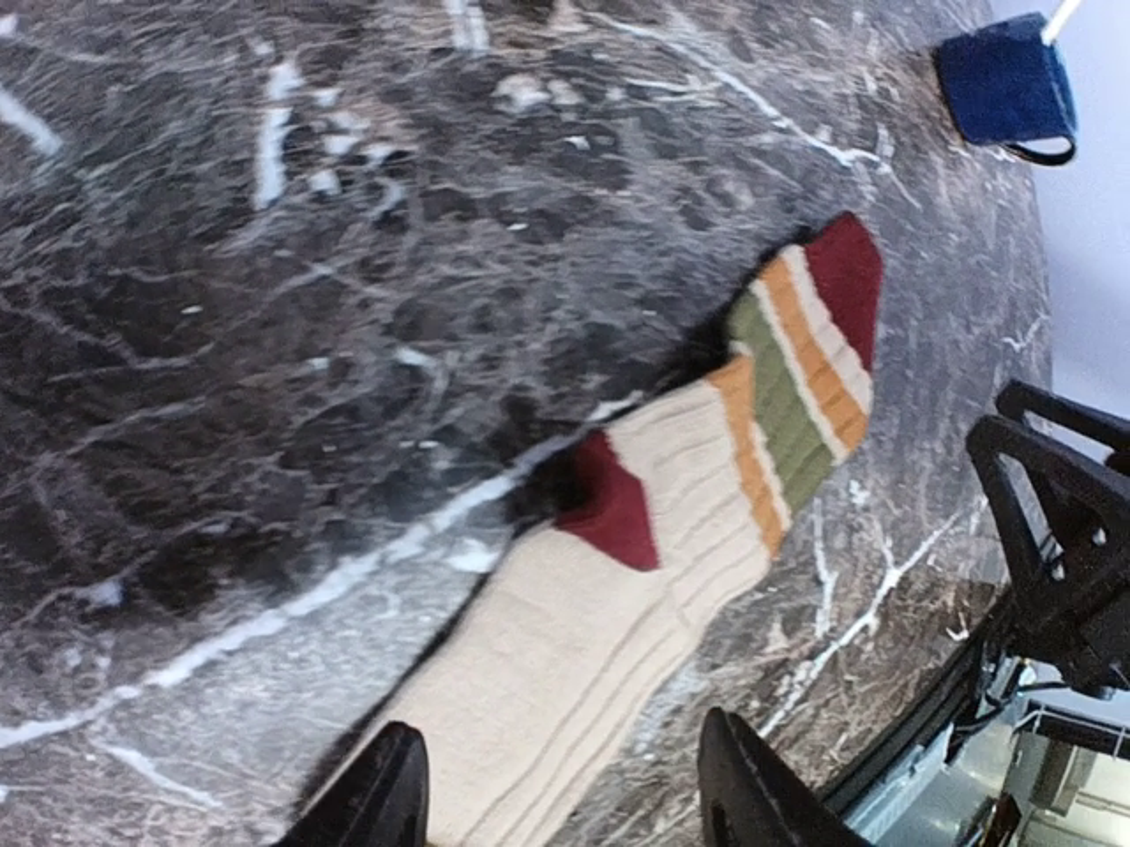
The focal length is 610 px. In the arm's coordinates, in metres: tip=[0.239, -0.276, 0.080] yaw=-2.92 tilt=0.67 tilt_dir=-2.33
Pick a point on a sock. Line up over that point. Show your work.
Sock: at (602, 600)
Going straight down, the gripper lands at: (418, 621)
Offset right in the image ~ 0.058 m
Offset up in the image ~ -0.005 m, after correcting for the viewing angle (in raw pixels, the point is above the landing spot)
Image right, in the arm's axes = (cos(yaw), sin(yaw)) = (cos(-2.92), sin(-2.92)) = (-0.976, -0.220)
Image up, in the arm's axes = (-sin(yaw), cos(yaw)) = (0.220, -0.976)
Move = offset right * image right + offset up * image up = 0.058 * (-0.976, -0.220) + (-0.005) * (0.220, -0.976) = (-0.058, -0.008) m
New position = tip + move = (0.239, -0.276) + (-0.058, -0.008) = (0.181, -0.284) m
Length of the move = sqrt((-0.058)**2 + (-0.008)**2) = 0.059 m
Lined up to begin with (within 0.02 m)? 0.059 >= 0.02, so no
